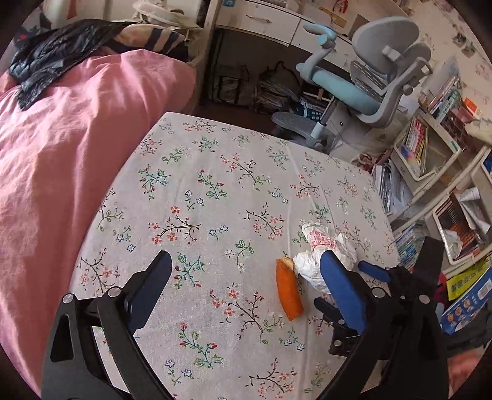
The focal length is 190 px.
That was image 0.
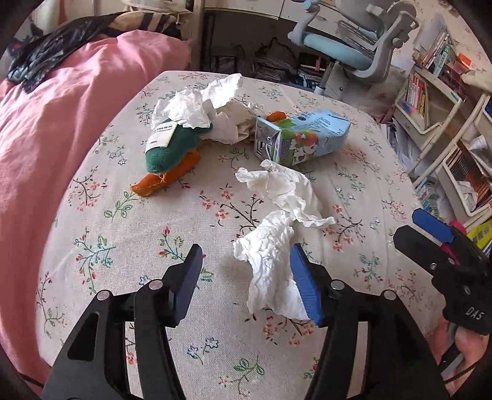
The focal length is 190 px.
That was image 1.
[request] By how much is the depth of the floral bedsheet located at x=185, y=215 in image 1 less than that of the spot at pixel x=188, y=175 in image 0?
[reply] 97 millimeters
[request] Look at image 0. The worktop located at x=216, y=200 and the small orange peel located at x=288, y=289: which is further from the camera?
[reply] The worktop
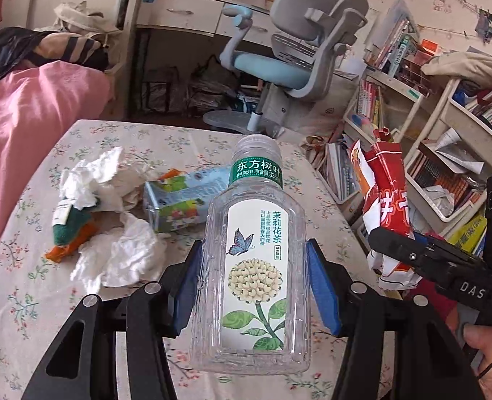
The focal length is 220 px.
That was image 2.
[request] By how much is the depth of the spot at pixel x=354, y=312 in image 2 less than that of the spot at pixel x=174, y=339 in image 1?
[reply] 30 millimeters
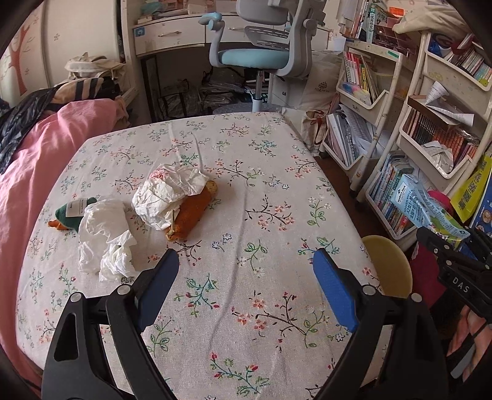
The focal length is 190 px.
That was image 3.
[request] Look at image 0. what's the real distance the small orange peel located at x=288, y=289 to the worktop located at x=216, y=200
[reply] 139 millimeters
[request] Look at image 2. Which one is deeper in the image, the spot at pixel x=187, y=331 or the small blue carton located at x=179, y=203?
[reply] The small blue carton located at x=179, y=203
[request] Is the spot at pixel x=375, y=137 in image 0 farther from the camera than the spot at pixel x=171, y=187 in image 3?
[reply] Yes
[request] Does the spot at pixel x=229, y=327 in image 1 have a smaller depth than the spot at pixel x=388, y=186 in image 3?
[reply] Yes
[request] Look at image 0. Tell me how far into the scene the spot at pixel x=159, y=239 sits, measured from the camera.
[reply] 190 millimeters
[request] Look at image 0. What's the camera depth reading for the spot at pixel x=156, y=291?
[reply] 84 millimeters
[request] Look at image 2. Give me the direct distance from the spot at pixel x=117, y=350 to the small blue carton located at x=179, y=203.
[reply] 165 millimeters
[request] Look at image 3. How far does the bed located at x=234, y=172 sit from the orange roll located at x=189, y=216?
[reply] 100 millimeters
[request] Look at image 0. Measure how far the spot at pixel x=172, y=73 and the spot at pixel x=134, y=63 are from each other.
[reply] 106 millimeters
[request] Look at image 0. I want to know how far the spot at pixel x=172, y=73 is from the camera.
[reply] 375 millimeters
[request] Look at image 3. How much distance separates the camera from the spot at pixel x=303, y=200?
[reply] 234 millimeters
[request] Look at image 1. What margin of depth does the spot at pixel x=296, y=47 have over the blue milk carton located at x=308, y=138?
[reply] 1007 millimeters
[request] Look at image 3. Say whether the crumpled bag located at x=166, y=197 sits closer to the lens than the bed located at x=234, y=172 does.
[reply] Yes
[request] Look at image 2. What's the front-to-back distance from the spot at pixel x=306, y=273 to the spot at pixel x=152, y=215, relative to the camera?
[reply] 119 millimeters
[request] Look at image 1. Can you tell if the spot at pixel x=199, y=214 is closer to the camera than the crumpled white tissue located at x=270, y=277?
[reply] No
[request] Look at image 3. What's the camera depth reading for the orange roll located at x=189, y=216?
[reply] 200 millimeters
